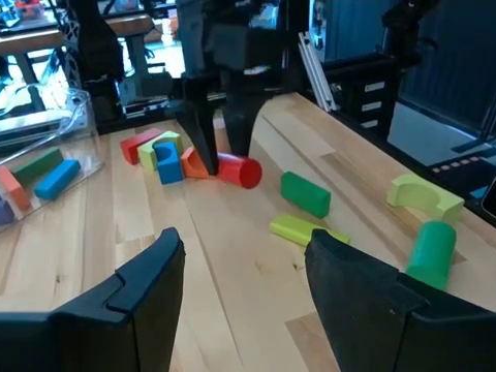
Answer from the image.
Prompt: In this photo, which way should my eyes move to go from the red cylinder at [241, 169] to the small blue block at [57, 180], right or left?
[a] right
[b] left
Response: b

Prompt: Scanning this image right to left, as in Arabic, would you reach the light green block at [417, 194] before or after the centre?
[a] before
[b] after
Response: a

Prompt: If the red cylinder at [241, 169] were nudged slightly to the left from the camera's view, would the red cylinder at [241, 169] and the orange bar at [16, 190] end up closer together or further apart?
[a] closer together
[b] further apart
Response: a

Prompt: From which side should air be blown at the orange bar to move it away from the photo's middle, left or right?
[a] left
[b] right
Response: b

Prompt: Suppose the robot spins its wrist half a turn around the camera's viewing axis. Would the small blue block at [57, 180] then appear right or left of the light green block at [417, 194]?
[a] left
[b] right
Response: b

